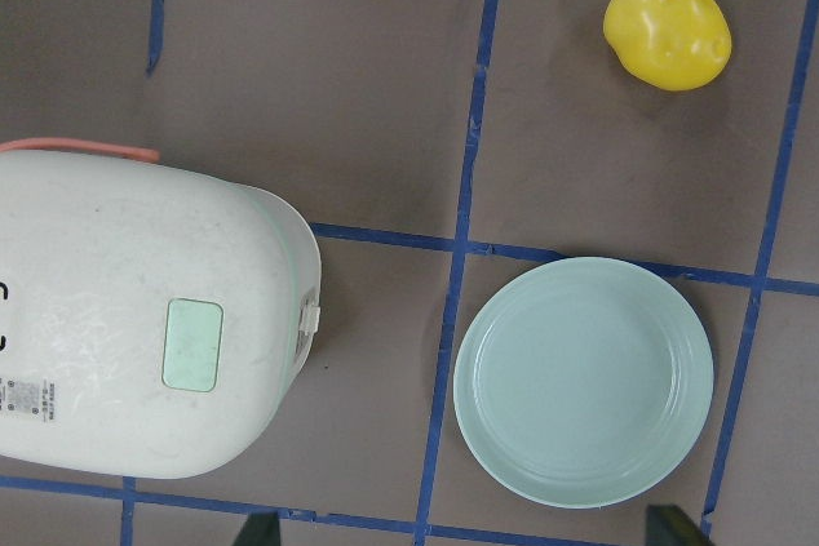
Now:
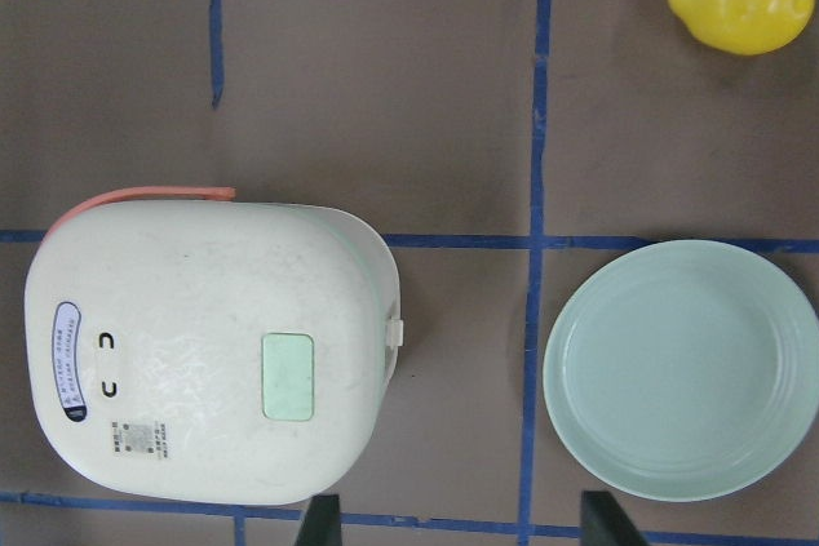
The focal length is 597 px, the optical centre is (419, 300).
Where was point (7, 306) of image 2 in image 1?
out of view
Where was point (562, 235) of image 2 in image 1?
[485, 242]
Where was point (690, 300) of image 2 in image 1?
[598, 315]
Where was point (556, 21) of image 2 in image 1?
[498, 35]
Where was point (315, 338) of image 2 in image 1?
[225, 308]
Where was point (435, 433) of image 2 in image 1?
[344, 425]
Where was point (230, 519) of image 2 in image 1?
[118, 502]
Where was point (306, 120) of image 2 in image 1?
[243, 98]
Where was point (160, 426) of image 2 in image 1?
[49, 386]
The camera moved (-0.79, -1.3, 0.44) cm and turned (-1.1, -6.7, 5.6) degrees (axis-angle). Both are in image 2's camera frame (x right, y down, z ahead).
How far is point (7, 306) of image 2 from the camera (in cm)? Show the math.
Match in image 1: out of view, so can't triangulate
Depth by eye ≈ 50.9 cm
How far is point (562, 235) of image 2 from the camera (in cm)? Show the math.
Match in image 1: (485, 242)
Lens distortion: small
Corrected for the turn = (485, 242) rotated by (1.1, 6.7, -5.6) degrees = (550, 219)
Parallax in y = 219 − 235 = -16 px
Pixels from centre = 219 − 300 = -81 px
Depth = (focal length × move down − pixels from centre × move ahead) ÷ parallax = (597 × (-1.3) − (-81) × 0.44) ÷ (-16) = (-776.1 − (-35.64)) ÷ (-16) = -740.46 ÷ (-16) = 46.3 cm
